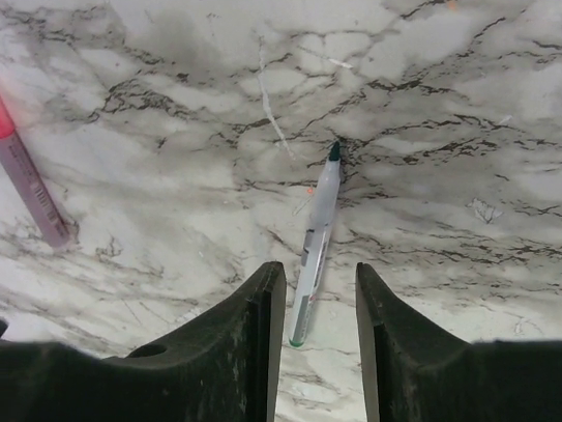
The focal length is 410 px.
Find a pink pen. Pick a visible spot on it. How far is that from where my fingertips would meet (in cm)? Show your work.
Where the fingertips would meet: pixel (318, 273), depth ≈ 14.9 cm
Pink pen: pixel (15, 159), depth ≈ 19.8 cm
Forward = object depth − fingertip depth = 19.8 − 14.9 = 4.9 cm
Right of the fingertips ≈ -15.2 cm
Down from the fingertips ≈ -4.9 cm
Distance = √(forward² + right² + down²) = √(4.9² + (-15.2)² + (-4.9)²) = 16.7 cm
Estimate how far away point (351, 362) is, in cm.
23.9
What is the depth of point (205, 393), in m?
0.063
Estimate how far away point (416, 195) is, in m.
0.147
